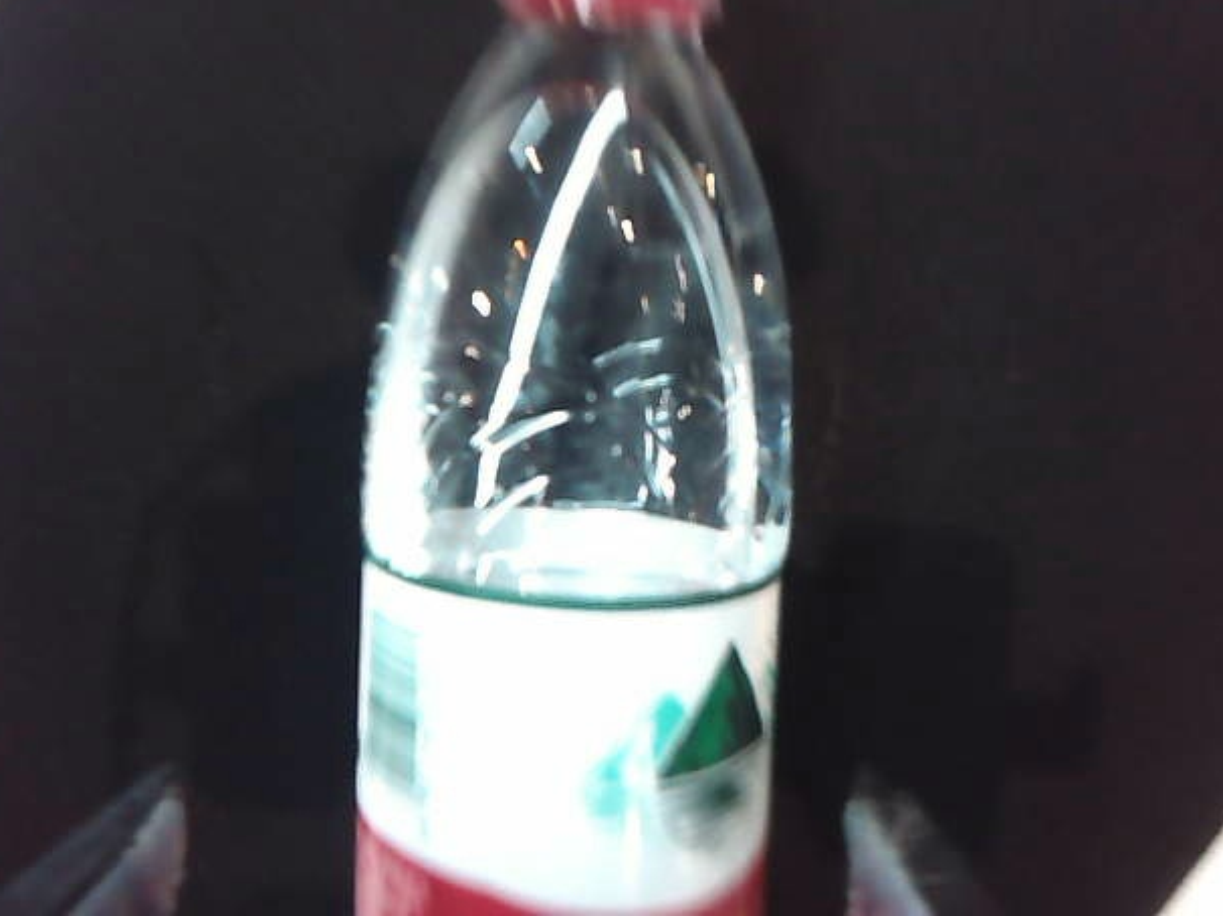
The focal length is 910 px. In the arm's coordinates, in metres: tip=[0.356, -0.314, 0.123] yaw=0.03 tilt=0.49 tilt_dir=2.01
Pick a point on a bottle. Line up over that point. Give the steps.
Bottle: at (578, 493)
Going straight down, the gripper lands at: (555, 736)
Gap right in the picture: about 0.000 m
Gap up in the picture: about 0.028 m
Picture right, in the arm's axes = (cos(yaw), sin(yaw)) = (cos(0.03), sin(0.03)) = (1.000, 0.030)
Picture up, in the arm's axes = (-sin(yaw), cos(yaw)) = (-0.030, 1.000)
Move = gap right * picture right + gap up * picture up = 0.000 * (1.000, 0.030) + 0.028 * (-0.030, 1.000) = (-0.001, 0.028) m
Goal = tip + move = (0.356, -0.314) + (-0.001, 0.028) = (0.355, -0.286) m
Distance to move = sqrt((-0.001)^2 + 0.028^2) = 0.028 m
Lined up before moving (within 0.02 m)? 0.028 >= 0.02, so no
